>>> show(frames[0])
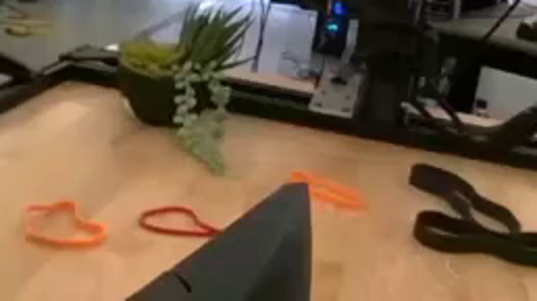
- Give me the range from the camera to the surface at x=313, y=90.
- 847 mm.
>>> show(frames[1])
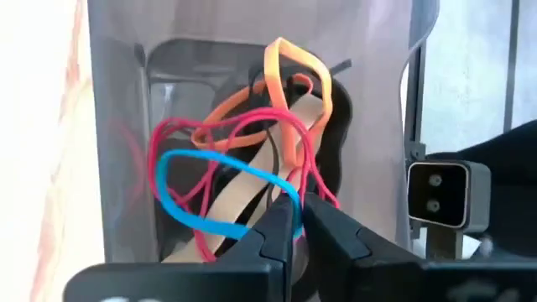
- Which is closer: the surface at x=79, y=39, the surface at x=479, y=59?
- The surface at x=79, y=39.
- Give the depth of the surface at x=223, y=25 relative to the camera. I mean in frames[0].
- 716 mm.
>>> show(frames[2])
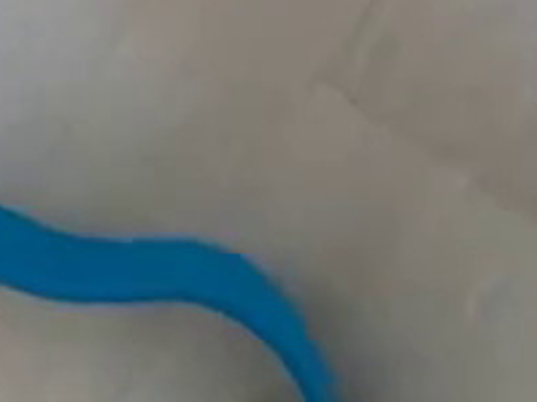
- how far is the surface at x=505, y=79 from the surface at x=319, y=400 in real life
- 40 mm.
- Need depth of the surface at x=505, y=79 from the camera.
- 93 mm.
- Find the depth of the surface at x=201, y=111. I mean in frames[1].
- 160 mm.
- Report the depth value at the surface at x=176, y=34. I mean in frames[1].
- 155 mm.
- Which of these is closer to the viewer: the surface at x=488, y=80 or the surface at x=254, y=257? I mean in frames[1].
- The surface at x=254, y=257.
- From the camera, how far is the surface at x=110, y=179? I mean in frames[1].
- 142 mm.
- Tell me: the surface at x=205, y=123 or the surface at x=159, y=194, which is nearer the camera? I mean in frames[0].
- The surface at x=159, y=194.
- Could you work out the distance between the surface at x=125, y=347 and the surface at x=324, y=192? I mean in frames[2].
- 29 mm.
